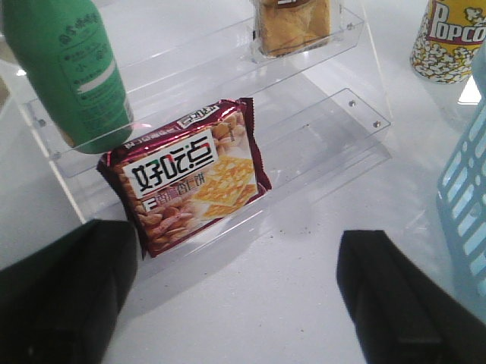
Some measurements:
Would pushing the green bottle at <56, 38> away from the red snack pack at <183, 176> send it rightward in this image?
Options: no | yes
no
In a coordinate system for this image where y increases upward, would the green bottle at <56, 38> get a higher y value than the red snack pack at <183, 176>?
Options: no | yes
yes
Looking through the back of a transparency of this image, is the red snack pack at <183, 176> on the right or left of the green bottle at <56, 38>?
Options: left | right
left
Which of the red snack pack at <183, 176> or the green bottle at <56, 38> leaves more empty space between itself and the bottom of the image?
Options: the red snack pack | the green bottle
the green bottle
